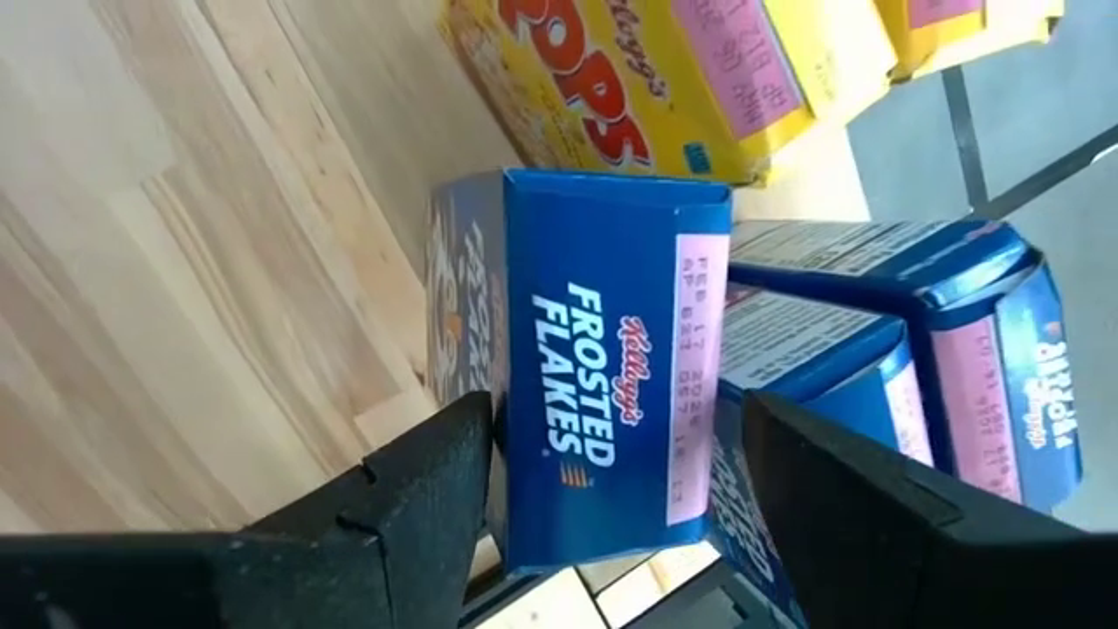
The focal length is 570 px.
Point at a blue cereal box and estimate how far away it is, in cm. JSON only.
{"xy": [577, 255], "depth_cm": 9.4}
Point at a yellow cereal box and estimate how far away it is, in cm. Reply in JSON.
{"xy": [676, 88], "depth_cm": 10.6}
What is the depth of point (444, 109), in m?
0.197
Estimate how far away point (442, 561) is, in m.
0.078
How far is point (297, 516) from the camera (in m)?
0.061
